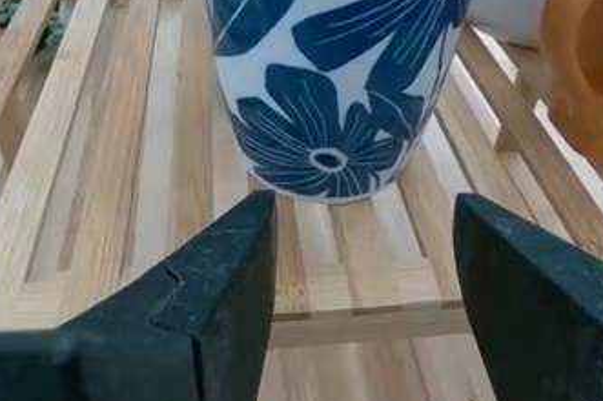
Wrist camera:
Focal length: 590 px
**Question:** If the hand keeps moving straight where it points, how far until the fingertips are level with the blue-leaved mug seen at (x=332, y=2) in inches? Digits only. (Use "N/A" if it's out of view.)
**Answer:** 1.9

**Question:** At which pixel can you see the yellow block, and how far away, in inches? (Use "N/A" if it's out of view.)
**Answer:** N/A

